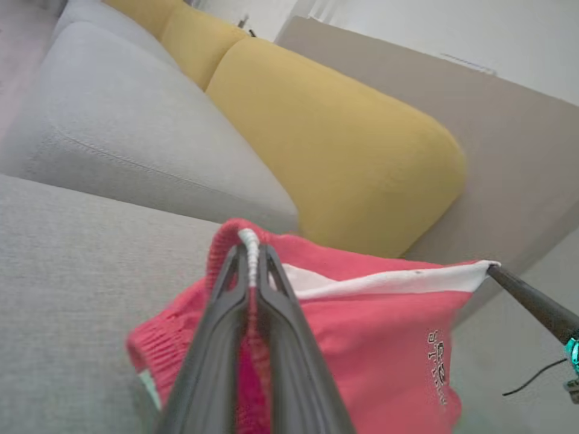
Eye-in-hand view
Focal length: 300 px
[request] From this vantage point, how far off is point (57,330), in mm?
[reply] 124 millimetres.
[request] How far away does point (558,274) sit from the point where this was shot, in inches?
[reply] 35 inches.
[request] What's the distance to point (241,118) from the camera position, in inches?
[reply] 44 inches.
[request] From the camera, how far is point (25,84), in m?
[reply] 1.08 metres.
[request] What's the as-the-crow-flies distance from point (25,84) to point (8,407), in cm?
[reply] 153 centimetres.
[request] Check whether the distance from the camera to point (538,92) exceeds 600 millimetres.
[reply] Yes.
